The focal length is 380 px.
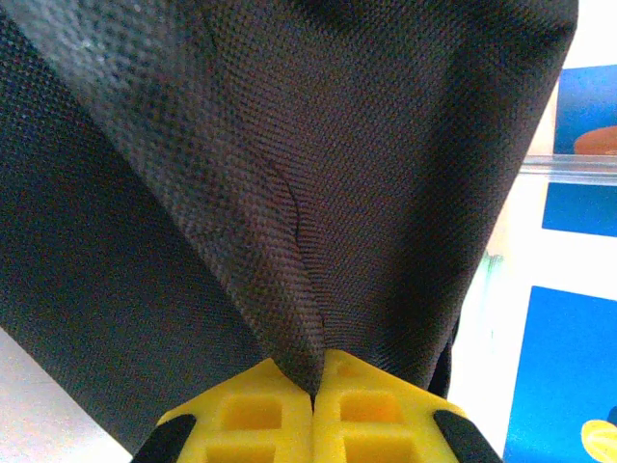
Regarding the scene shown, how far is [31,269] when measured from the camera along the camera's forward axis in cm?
9.7

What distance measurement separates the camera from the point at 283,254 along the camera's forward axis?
69mm

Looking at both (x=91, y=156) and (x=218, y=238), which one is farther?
(x=91, y=156)

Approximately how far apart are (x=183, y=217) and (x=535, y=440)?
0.795 metres

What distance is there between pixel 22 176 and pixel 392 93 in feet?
0.307

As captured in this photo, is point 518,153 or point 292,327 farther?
point 518,153

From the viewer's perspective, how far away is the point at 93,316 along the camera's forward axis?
10.6 centimetres

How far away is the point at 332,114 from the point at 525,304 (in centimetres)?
74.9

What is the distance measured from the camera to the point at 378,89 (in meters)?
0.100

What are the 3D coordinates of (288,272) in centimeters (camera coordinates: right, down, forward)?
(-0.4, 0.8, 7.0)

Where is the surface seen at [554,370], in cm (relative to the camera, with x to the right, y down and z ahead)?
(42.9, 24.8, 65.6)

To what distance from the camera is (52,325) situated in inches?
4.08

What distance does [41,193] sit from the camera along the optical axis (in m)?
0.090

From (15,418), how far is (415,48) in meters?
0.177

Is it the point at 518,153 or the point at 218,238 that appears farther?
the point at 518,153

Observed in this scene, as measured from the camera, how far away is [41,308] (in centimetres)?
10.1

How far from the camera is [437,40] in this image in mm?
98
